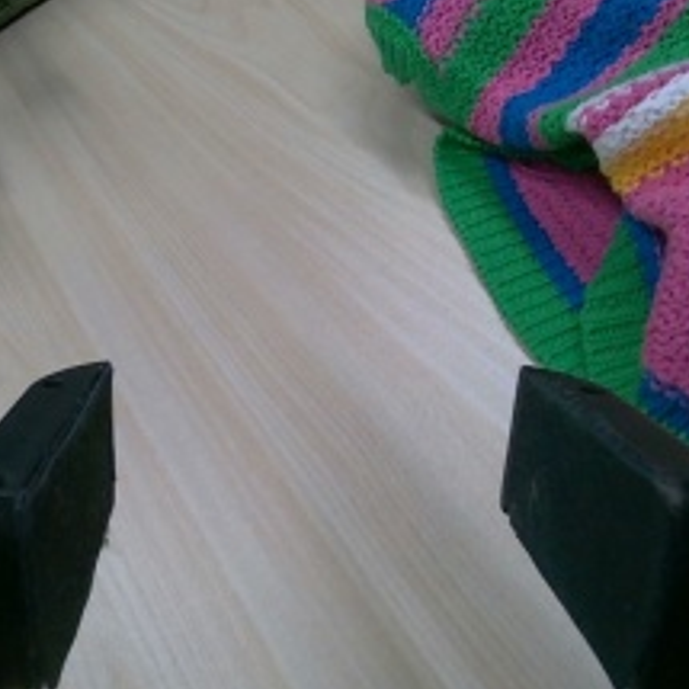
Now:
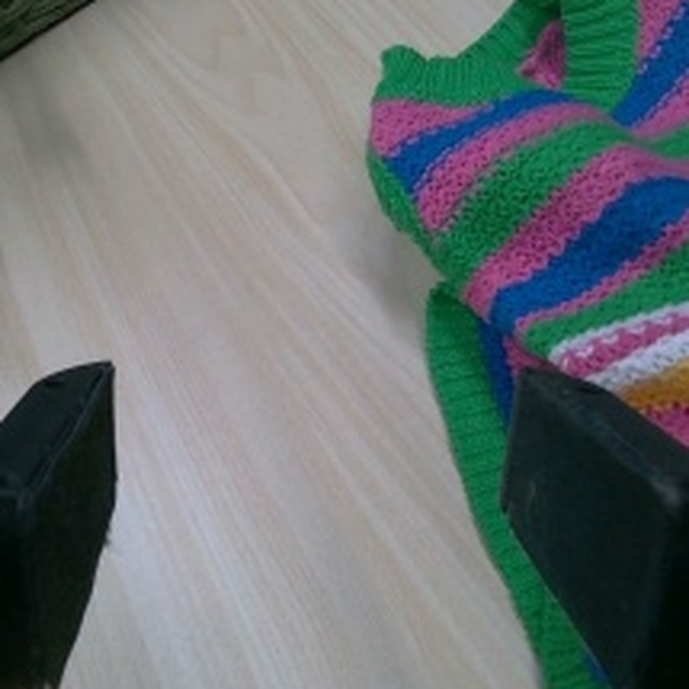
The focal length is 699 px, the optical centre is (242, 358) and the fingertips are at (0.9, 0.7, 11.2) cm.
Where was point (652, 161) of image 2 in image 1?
out of view
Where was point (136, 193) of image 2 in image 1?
[136, 117]
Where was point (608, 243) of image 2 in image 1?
[607, 32]
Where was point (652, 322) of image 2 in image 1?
[661, 72]
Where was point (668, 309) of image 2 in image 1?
[674, 64]
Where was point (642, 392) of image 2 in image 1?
[661, 139]
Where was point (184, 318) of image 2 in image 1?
[195, 210]
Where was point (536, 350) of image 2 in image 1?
[552, 128]
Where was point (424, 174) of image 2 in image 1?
[425, 7]
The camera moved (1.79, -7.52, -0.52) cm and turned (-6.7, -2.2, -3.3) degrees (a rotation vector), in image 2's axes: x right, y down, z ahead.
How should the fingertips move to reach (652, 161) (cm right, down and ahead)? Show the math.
Same point in image 1: out of view, so can't triangulate
Depth ≈ 18.4 cm
Right of the camera = (x − centre x) × depth ÷ focal length = (652 − 242) × 18.4 ÷ 699 = 10.8 cm
Down from the camera = (y − centre y) × depth ÷ focal length = (161 − 358) × 18.4 ÷ 699 = -5.2 cm
From the fingertips = (right, down, depth) − fingertips = (10.8, -5.2, 18.4) − (0.9, 0.7, 11.2) = (9.9, -5.9, 7.2) cm
Would the fingertips close on that exact spot? no
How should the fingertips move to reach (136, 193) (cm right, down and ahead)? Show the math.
Same point in image 1: (136, 117)
Lens distortion: small
With the camera's turn undone = (136, 117) rotated by (6.7, 2.2, 3.3) degrees = (176, 17)
Parallax in y = 17 − 193 = -176 px
Pixels from centre = 17 − 358 = -341 px
Depth = (focal length × move down − pixels from centre × move ahead) ÷ parallax = (699 × (-7.52) − (-341) × (-0.52)) ÷ (-176) = (-5256.48 − 177.32) ÷ (-176) = -5433.8 ÷ (-176) = 30.9 cm
Right of the camera = (x − centre x) × depth ÷ focal length = (136 − 242) × 30.9 ÷ 699 = -4.7 cm
Down from the camera = (y − centre y) × depth ÷ focal length = (193 − 358) × 30.9 ÷ 699 = -7.3 cm
From the fingertips = (right, down, depth) − fingertips = (-4.7, -7.3, 30.9) − (0.9, 0.7, 11.2) = (-5.6, -8.0, 19.7) cm
Would the fingertips close on that exact spot? no
